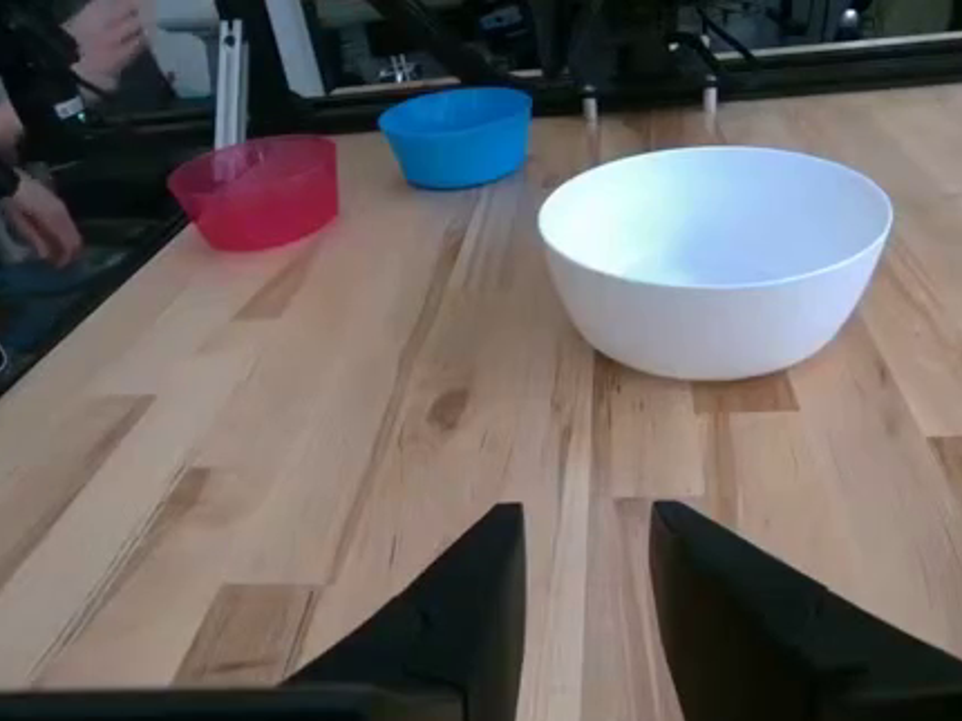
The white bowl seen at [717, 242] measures 135 mm across.
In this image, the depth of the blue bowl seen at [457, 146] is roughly 533 mm.
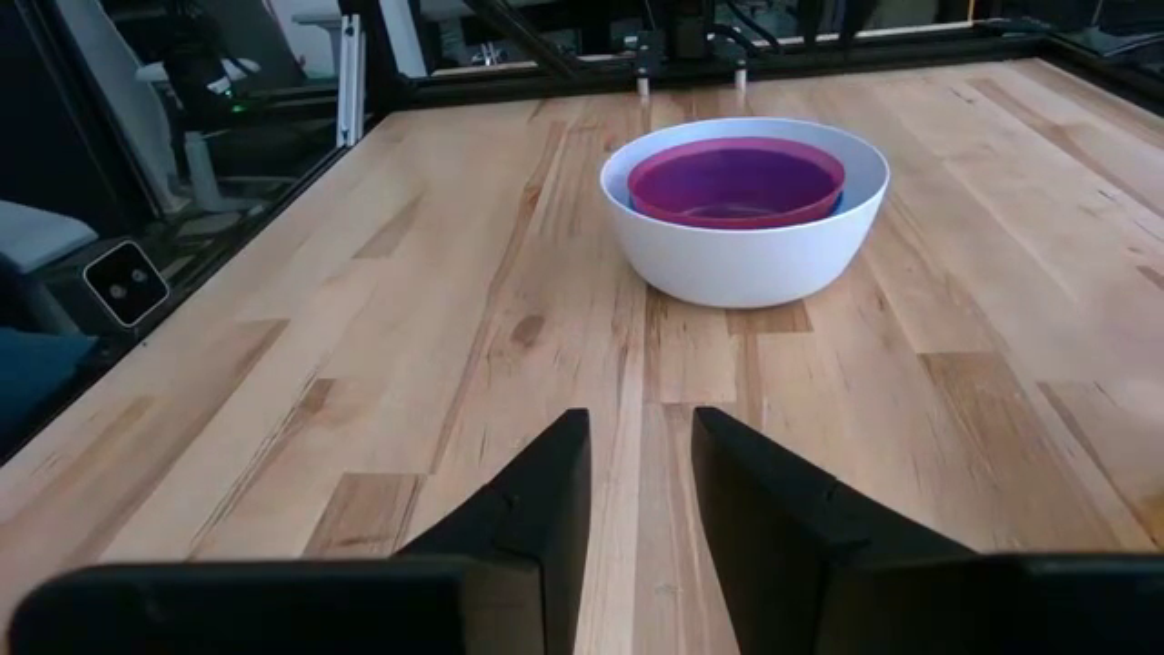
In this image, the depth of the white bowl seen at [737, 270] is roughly 298 mm.
